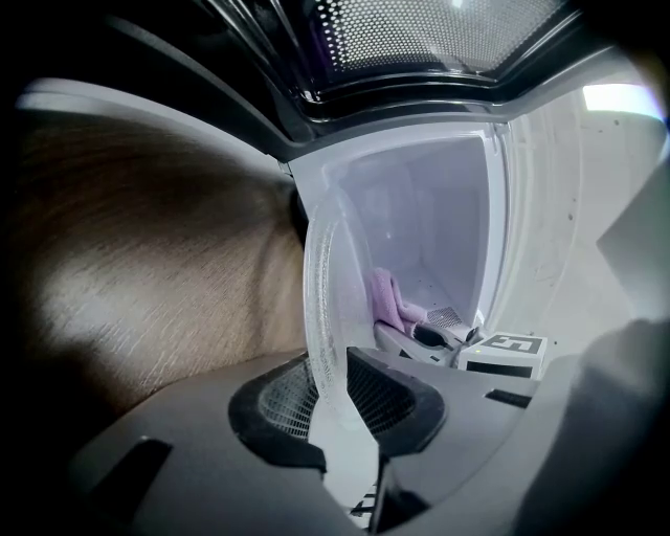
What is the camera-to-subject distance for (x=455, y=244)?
0.820 ft

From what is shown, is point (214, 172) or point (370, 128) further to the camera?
point (370, 128)

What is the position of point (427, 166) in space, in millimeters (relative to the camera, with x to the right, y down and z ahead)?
(184, -204, 252)

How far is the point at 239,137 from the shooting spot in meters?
0.068

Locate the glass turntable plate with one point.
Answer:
(319,305)

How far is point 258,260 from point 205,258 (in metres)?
0.042

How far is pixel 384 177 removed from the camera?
0.351 meters

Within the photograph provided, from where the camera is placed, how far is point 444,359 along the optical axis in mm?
130

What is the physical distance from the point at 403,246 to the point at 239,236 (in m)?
0.423

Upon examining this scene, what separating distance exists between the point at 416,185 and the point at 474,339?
1.131 feet

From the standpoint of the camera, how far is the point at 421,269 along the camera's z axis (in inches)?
15.99

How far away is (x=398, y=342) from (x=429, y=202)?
309 mm

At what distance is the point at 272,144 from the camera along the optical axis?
0.089 meters

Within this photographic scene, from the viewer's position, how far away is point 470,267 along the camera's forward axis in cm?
20.7

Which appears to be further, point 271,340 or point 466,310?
point 466,310

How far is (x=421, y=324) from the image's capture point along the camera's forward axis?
0.625 feet

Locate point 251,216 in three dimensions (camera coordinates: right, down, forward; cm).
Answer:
(-6.1, -4.0, 10.6)
